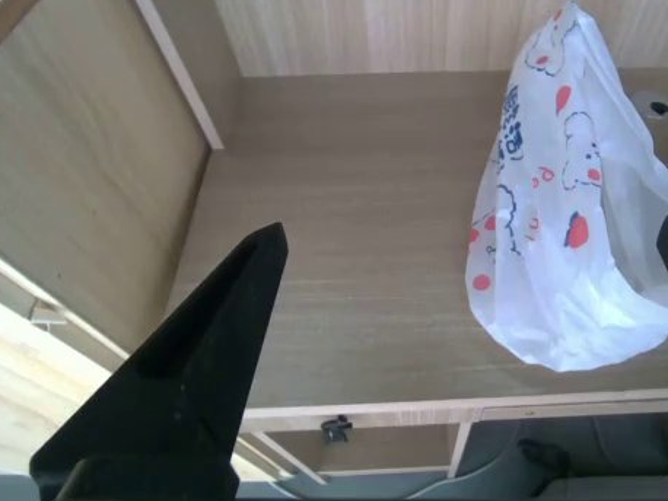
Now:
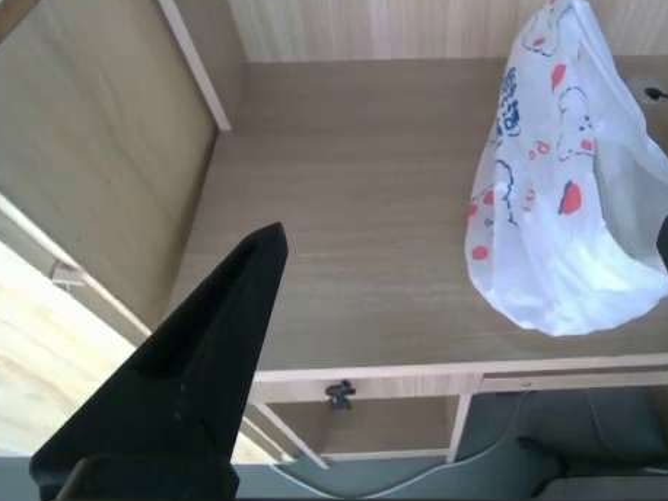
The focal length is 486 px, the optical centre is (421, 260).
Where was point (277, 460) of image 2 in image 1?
[275, 478]
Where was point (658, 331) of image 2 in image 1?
[667, 363]
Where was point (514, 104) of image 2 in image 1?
[516, 126]
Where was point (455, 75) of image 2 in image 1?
[455, 89]
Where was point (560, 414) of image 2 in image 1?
[563, 428]
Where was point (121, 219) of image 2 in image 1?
[106, 249]
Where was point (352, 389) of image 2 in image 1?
[348, 424]
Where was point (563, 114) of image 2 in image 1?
[569, 140]
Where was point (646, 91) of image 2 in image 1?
[652, 105]
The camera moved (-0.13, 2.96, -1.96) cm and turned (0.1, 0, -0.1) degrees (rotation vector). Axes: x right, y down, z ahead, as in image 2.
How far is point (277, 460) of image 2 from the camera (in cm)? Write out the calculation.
Match in image 1: (275, 478)
Lens distortion: small
With the camera's turn undone = (275, 478) rotated by (-0.1, 0, 0.1) degrees = (275, 479)
Parallax in y = 479 - 460 = 19 px
Pixels from centre = 479 - 260 = 219 px
Depth = (focal length · move down - pixels from centre · move ahead) / parallax = (486 · 2.96 - 219 · (-1.96)) / 19 = (1438.56 - (-429.24)) / 19 = 1867.8 / 19 = 98.3 cm
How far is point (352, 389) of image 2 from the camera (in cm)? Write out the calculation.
Match in image 1: (348, 424)
Lens distortion: small
With the camera's turn undone = (348, 424) rotated by (-0.1, 0, 0.1) degrees = (348, 425)
Parallax in y = 425 - 389 = 36 px
Pixels from centre = 425 - 260 = 165 px
Depth = (focal length · move down - pixels from centre · move ahead) / parallax = (486 · 2.96 - 165 · (-1.96)) / 36 = (1438.56 - (-323.4)) / 36 = 1761.96 / 36 = 48.9 cm
